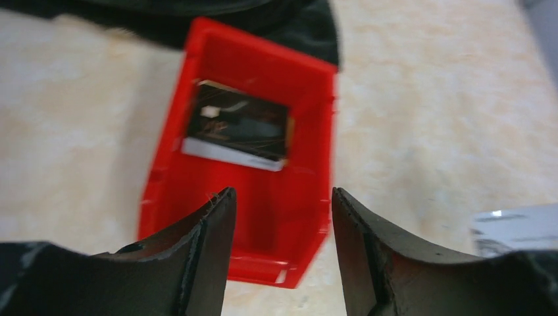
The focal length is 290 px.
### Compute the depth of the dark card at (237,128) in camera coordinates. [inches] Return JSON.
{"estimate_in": 9.9}

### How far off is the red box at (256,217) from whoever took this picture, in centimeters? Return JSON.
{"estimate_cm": 25.5}

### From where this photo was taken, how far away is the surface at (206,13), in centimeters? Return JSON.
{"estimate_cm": 22.9}

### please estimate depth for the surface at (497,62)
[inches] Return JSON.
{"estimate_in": 19.3}

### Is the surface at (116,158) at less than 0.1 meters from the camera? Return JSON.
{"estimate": false}

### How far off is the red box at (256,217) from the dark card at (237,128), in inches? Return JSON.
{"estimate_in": 3.2}

